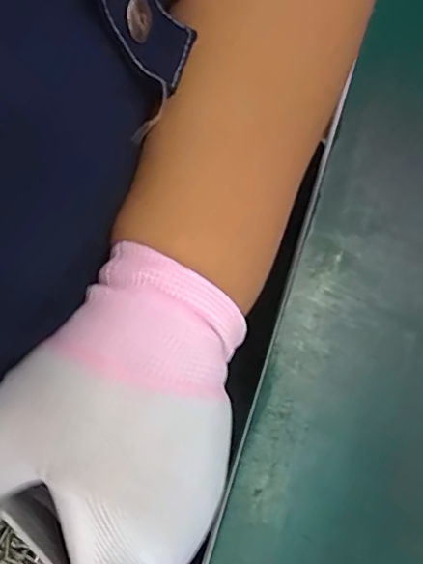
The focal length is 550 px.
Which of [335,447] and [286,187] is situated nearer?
[286,187]

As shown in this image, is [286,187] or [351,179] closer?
[286,187]

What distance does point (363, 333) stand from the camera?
364 millimetres

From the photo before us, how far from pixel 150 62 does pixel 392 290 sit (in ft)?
0.776

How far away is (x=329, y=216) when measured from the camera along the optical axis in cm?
38.2

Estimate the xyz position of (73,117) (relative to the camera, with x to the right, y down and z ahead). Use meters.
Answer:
(-0.045, -0.052, 0.184)

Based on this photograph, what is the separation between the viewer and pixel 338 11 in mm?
241

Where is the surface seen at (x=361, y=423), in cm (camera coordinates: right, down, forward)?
(9.4, 9.0, 34.4)

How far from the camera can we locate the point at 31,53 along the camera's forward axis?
0.167 metres

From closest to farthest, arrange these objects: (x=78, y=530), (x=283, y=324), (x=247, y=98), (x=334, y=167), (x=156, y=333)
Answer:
1. (x=78, y=530)
2. (x=156, y=333)
3. (x=247, y=98)
4. (x=283, y=324)
5. (x=334, y=167)

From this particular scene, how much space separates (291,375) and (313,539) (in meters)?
0.100

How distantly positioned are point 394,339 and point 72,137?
257 mm

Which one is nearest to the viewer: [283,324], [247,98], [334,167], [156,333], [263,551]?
[156,333]

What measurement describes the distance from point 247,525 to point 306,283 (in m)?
0.157

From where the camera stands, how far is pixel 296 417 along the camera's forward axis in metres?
0.339

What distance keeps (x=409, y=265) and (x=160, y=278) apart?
23.9cm

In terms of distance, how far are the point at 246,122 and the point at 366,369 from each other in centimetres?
19.1

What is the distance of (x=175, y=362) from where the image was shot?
0.637 ft

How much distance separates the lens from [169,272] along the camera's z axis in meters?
0.195

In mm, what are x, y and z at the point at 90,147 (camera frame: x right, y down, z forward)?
(-42, -45, 193)

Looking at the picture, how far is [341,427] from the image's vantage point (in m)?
0.341

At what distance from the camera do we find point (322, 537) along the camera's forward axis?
31.8 centimetres

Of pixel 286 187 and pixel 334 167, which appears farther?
pixel 334 167
